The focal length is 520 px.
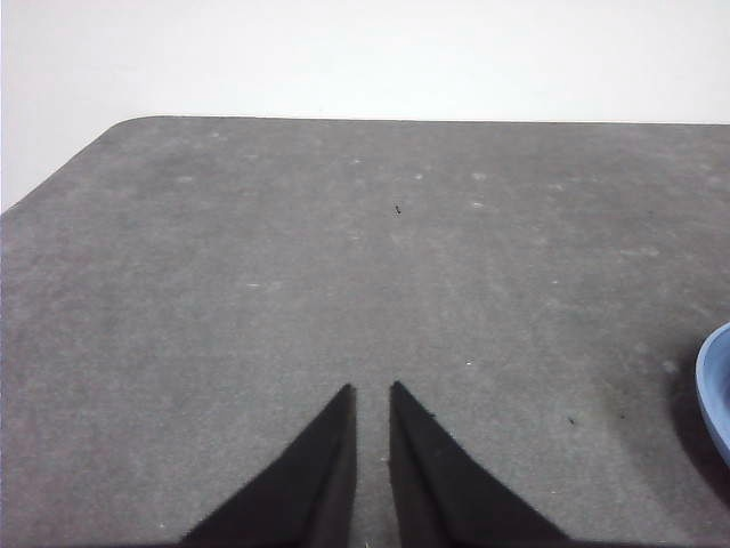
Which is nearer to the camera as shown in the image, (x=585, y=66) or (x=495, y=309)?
(x=495, y=309)

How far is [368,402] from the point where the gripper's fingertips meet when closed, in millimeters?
165

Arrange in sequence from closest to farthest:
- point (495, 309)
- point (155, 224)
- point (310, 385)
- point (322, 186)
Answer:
point (310, 385), point (495, 309), point (155, 224), point (322, 186)

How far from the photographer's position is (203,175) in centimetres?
55.1

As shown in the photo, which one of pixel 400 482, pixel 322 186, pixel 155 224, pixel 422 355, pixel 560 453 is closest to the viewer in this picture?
pixel 400 482

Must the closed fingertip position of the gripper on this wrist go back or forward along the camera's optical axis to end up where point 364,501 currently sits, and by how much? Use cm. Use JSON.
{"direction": "forward", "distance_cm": 11.0}

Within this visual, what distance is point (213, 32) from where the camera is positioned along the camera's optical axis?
2.187 ft

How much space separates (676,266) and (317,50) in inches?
19.86

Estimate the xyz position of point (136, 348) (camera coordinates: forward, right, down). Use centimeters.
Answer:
(31.7, -14.5, 4.5)

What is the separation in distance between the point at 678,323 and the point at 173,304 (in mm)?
341

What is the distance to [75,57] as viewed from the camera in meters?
0.672

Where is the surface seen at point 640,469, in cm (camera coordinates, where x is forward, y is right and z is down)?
(25.0, 12.8, 9.4)

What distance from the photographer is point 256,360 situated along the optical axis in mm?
311

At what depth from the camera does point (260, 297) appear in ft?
1.197

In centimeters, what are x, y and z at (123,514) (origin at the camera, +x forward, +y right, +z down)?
(22.6, -10.8, 10.4)

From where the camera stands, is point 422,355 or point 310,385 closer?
point 310,385

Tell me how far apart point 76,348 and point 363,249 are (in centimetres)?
21.4

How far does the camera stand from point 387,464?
0.250 m

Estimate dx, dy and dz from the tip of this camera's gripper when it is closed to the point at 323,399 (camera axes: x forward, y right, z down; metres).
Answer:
(0.162, -0.029, 0.039)

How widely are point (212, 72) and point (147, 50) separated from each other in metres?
0.083

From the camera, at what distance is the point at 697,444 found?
0.264 m

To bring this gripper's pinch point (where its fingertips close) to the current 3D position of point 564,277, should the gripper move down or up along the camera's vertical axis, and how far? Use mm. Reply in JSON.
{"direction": "up", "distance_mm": 27}

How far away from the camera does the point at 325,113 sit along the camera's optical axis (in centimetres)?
72.6

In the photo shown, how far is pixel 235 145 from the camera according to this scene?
2.077 ft

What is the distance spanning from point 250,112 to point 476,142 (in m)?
0.313

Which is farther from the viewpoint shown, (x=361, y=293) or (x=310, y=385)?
(x=361, y=293)

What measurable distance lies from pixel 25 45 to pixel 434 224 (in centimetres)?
58.9
